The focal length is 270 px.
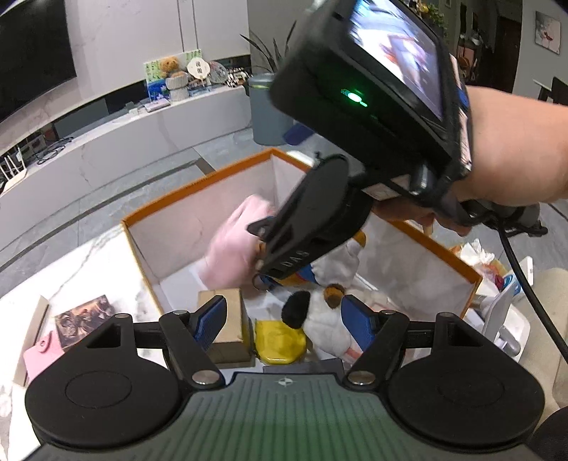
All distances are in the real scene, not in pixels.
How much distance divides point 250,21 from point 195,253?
68.95 inches

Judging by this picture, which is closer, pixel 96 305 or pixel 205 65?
pixel 96 305

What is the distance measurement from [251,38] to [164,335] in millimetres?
1900

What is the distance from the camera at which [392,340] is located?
3.11 inches

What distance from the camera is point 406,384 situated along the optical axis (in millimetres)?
55

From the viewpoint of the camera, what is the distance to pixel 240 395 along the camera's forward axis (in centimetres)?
5.5

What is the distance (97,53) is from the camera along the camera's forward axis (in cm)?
89.3

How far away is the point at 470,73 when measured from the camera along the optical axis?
2.660 metres

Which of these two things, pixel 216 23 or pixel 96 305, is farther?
pixel 216 23

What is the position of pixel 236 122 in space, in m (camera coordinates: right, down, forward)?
(-0.308, -0.730, 1.498)

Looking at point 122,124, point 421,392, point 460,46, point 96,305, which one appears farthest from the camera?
point 460,46

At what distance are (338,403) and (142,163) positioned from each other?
61.45 inches

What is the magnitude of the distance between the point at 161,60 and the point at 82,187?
842 millimetres

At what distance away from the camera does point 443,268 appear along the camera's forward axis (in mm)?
214

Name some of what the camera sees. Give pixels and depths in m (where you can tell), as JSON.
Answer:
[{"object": "orange-rimmed box", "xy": [199, 184], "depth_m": 0.283}, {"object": "dark picture box", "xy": [85, 319], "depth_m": 0.233}, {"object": "pink wallet", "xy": [41, 355]}, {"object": "fluffy pink pouch", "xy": [234, 245]}, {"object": "yellow packet", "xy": [280, 340]}, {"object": "small cardboard box", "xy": [231, 319]}]

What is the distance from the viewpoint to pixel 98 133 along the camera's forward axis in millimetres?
1075

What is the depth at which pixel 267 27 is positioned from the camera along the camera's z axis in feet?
4.516

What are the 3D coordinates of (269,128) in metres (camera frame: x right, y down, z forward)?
(-0.096, -0.595, 1.312)
